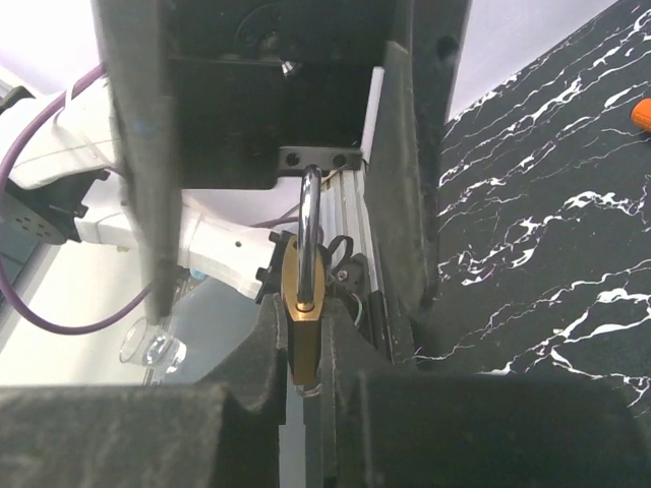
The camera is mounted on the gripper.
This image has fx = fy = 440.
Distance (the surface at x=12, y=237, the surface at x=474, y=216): 240.5 centimeters.
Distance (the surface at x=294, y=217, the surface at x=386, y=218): 66.5 centimeters.
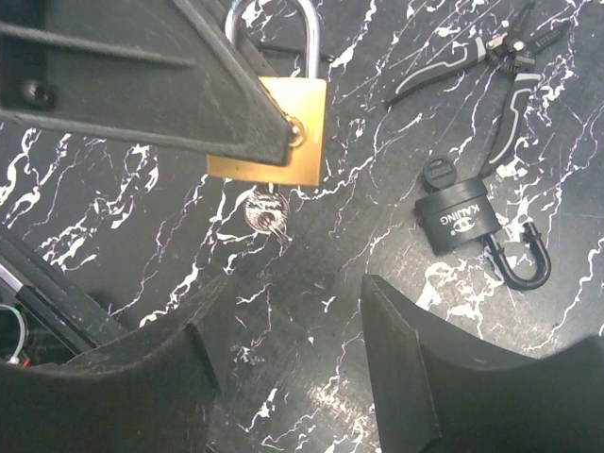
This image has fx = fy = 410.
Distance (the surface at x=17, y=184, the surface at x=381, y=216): 41.0 centimeters.
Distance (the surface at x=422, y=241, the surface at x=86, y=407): 33.4 centimeters.
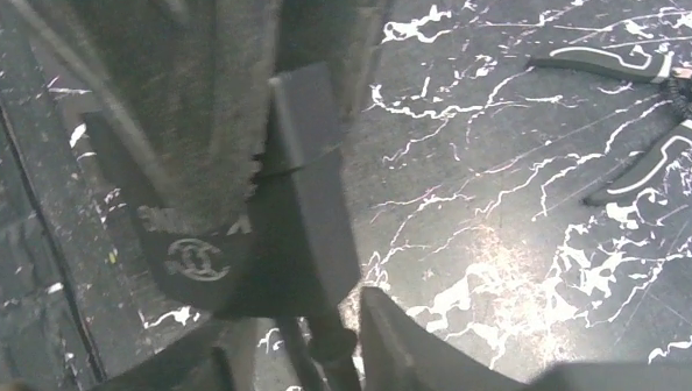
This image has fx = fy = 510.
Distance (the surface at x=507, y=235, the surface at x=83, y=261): 27.4 centimeters.
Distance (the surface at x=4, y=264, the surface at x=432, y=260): 27.0 centimeters.
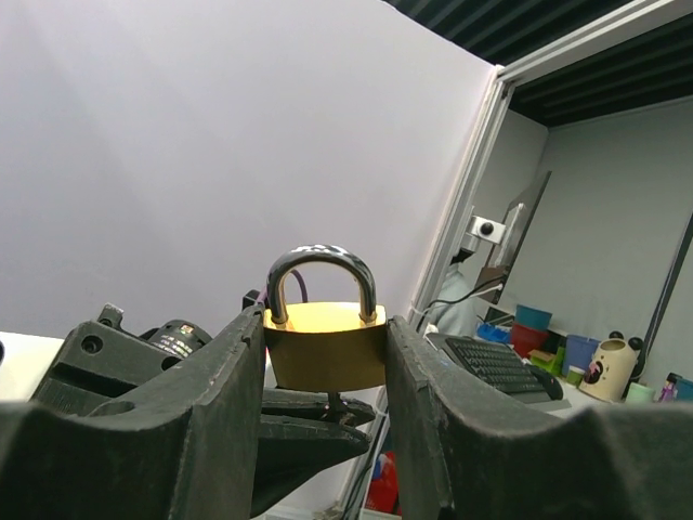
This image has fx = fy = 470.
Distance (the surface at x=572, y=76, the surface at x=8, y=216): 351.5 centimeters.
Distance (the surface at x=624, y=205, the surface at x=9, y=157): 331.2 centimeters.
